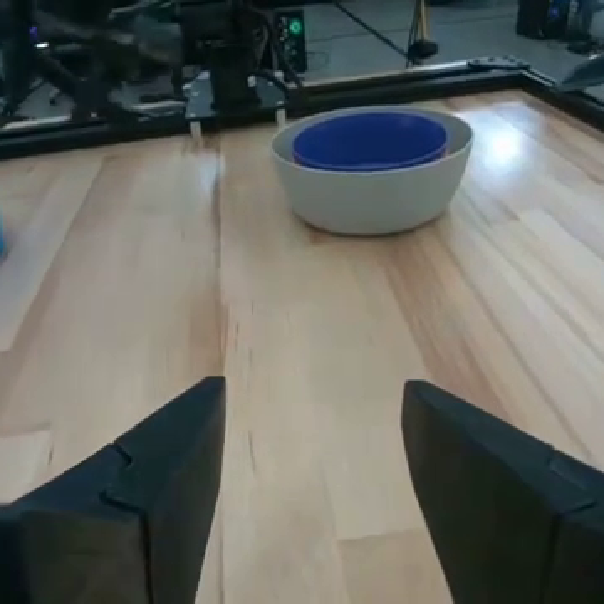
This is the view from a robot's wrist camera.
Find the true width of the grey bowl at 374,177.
I'd say 14.3 cm.
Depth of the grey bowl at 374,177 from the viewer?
Roughly 39.2 cm.
